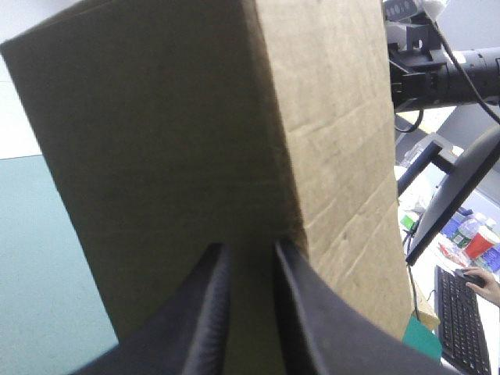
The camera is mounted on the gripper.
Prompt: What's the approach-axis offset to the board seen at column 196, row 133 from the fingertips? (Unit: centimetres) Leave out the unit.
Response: 1.2

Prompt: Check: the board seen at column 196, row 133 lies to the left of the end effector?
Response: Yes

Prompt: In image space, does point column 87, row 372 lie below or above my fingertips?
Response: Below

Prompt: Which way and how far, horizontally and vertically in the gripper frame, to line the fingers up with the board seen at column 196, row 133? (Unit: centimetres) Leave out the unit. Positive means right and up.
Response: [-1.7, 4.0]

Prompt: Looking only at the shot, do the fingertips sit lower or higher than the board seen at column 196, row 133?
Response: Lower

